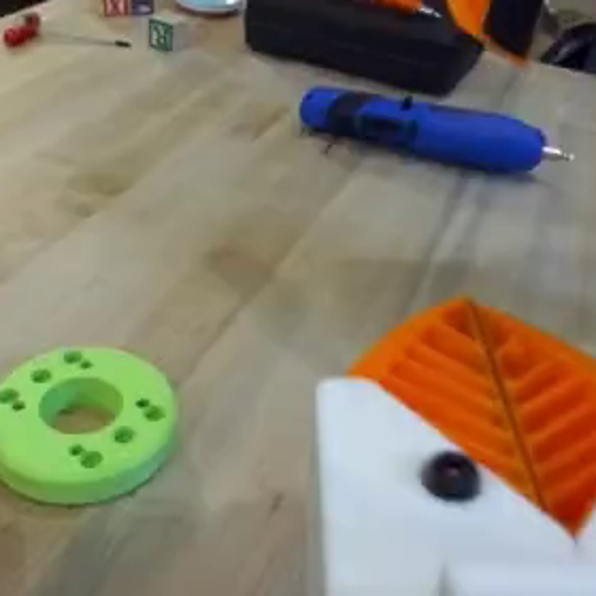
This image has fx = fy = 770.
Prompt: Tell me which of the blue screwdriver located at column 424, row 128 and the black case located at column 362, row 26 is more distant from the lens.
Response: The black case, I'd say.

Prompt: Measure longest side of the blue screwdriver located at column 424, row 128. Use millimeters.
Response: Around 235 millimeters, longest side.

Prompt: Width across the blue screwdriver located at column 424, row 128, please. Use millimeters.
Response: Approximately 45 millimeters.

